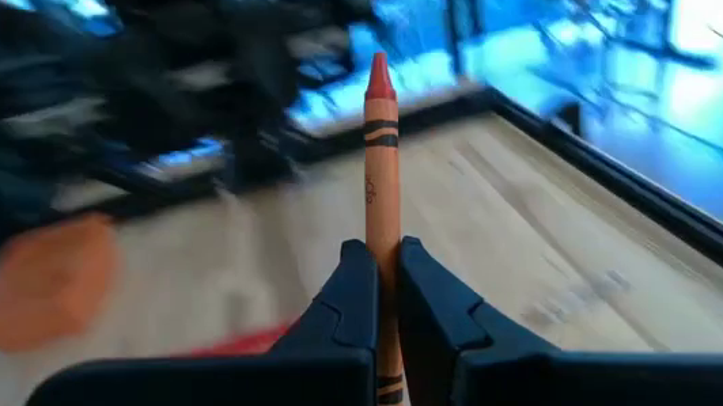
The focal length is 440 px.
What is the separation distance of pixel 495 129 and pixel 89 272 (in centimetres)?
54.1

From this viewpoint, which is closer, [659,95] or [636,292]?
[636,292]

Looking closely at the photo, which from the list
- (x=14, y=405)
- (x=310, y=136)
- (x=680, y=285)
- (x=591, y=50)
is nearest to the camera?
(x=680, y=285)

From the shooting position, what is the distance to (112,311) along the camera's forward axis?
0.47 m

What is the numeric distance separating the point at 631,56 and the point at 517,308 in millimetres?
3335

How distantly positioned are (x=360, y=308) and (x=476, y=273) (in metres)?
0.35

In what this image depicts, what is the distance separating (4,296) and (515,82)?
10.208 feet

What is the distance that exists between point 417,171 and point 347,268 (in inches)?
19.56

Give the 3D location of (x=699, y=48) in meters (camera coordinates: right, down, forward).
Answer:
(2.194, -1.008, 2.838)

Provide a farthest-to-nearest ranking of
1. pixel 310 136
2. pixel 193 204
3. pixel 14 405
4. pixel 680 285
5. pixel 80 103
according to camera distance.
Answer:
pixel 310 136 > pixel 193 204 > pixel 14 405 > pixel 680 285 > pixel 80 103

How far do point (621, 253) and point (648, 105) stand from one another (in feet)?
8.16

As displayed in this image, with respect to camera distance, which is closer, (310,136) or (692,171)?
(310,136)

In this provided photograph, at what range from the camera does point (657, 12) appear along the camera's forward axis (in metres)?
3.00

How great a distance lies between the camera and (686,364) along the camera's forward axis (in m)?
0.04

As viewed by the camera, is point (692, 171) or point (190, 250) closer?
point (190, 250)

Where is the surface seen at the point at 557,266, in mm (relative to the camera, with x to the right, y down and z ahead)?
(172, 56, 389)

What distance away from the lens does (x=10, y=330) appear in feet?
1.39

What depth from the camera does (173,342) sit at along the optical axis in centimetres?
41.0

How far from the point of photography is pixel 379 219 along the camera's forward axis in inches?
3.97

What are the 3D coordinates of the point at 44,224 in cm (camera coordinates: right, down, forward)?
(-47.8, 3.3, 64.6)

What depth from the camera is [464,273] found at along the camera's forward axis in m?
0.41

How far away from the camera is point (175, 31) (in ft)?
0.70

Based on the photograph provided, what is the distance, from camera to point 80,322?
443 millimetres
